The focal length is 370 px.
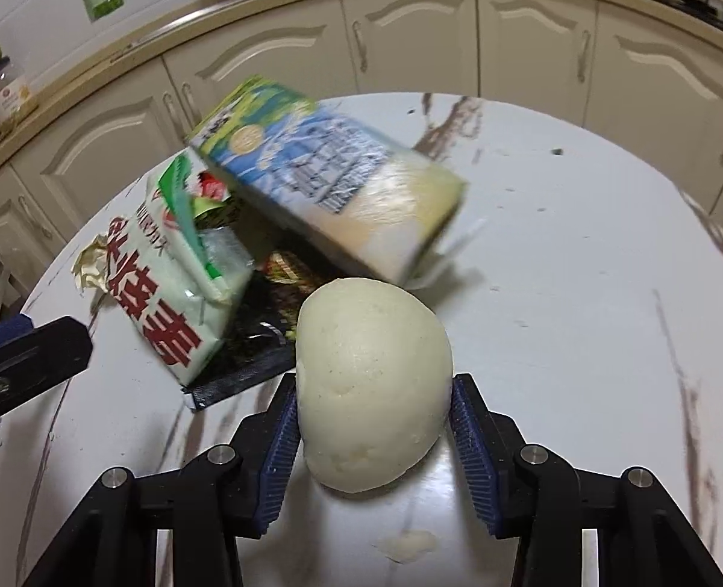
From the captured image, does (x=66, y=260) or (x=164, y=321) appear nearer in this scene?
(x=164, y=321)

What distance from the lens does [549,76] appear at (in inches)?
30.59

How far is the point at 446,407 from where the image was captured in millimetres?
116

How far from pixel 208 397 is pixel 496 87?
3.824 ft

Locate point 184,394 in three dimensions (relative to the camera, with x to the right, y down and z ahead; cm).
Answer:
(-8.5, 4.8, 15.9)

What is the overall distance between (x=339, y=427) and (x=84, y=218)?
0.921m

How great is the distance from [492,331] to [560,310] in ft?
0.114

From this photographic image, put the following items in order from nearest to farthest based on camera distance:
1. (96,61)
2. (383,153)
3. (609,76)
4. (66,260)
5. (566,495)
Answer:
(566,495) < (383,153) < (66,260) < (609,76) < (96,61)

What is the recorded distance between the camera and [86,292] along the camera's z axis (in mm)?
224

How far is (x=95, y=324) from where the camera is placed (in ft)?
0.657

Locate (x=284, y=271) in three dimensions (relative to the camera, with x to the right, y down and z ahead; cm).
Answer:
(-3.5, -1.0, 16.6)

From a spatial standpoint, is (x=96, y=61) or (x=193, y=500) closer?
(x=193, y=500)

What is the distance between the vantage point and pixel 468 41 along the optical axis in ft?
2.910

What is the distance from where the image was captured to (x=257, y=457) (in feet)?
0.261

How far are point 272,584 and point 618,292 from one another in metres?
0.198

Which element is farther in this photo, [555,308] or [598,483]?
[555,308]

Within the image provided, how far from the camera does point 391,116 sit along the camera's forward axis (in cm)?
28.4

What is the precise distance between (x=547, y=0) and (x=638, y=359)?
952 millimetres

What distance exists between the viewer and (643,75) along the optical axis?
53.0 cm

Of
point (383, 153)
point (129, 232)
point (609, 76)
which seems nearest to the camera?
point (383, 153)

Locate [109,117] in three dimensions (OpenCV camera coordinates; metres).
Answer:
(-0.545, -0.377, 0.600)

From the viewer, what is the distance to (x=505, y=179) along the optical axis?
213mm

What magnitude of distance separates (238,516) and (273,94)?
168 millimetres
